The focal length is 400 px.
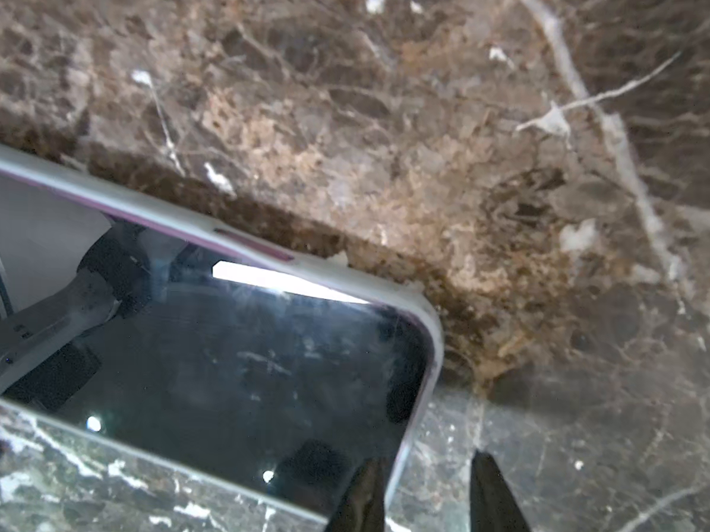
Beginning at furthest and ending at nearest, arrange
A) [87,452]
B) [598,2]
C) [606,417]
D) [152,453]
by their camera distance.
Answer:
[87,452] > [152,453] > [606,417] > [598,2]

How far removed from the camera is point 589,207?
3.32 inches

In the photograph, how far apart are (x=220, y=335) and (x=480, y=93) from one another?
0.284ft

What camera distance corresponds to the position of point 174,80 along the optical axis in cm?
10.5

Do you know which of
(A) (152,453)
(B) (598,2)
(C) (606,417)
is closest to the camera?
(B) (598,2)

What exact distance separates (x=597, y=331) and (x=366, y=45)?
0.281 ft

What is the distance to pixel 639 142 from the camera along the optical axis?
0.253 feet

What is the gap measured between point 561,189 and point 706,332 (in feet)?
0.163

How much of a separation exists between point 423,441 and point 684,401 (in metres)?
0.072

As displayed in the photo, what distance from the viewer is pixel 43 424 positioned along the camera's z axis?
0.161 meters

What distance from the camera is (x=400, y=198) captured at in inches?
3.84

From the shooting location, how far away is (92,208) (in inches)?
4.38

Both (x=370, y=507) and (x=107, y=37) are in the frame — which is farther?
(x=107, y=37)

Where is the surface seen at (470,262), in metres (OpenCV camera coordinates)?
(0.030, -0.001, 0.097)

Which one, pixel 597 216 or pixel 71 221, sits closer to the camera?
pixel 597 216

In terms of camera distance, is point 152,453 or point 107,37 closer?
point 107,37

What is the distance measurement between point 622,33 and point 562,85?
1.5cm

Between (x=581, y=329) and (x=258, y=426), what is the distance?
0.300ft

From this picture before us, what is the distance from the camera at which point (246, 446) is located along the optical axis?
124 millimetres

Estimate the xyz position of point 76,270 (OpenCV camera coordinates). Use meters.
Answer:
(-0.071, 0.001, 0.120)

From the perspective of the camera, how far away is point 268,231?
4.39 inches

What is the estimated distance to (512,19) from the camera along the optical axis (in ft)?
0.256

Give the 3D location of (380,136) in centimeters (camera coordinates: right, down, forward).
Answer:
(0.7, -2.9, 9.4)
